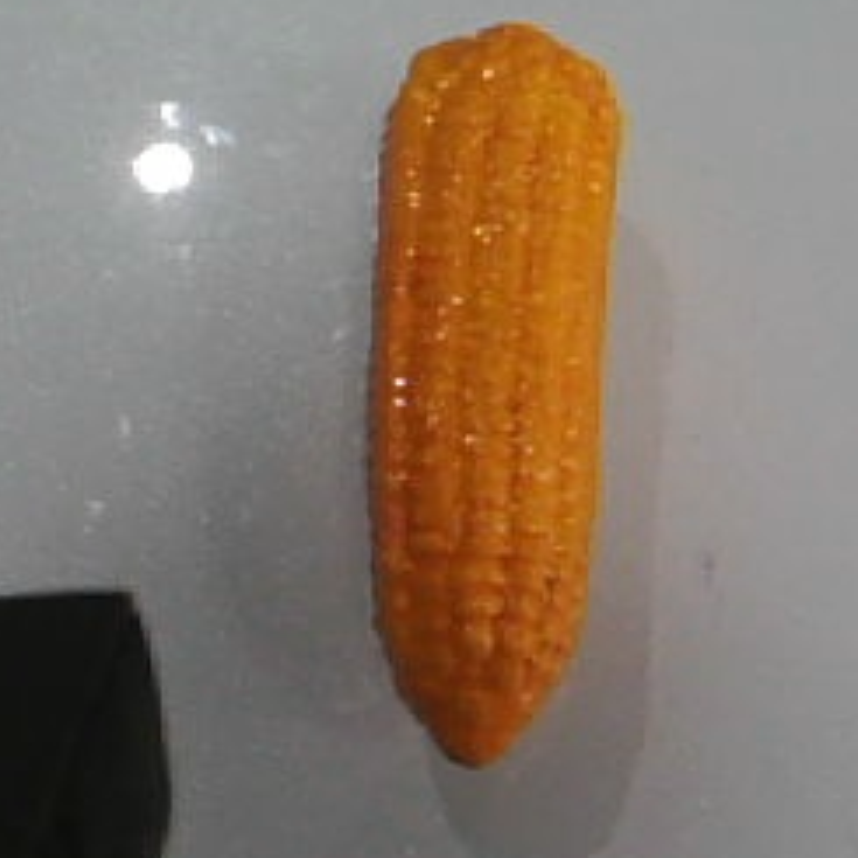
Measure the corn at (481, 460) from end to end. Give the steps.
Real size ≈ 13.4 cm
Opposite edges: (462, 761), (509, 27)
Apparent size = √((509 − 462)² + (761 − 27)²) = 736 px
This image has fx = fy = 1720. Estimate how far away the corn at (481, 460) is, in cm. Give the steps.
Depth = focal length × real size ÷ apparent size = 1720 × 13.4 ÷ 736 = 31.3 cm
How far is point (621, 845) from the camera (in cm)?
29.9
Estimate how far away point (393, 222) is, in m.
0.312
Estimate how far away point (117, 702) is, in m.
0.102
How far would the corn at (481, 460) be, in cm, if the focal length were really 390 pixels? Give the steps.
Depth = focal length × real size ÷ apparent size = 390 × 13.4 ÷ 736 = 7.1 cm
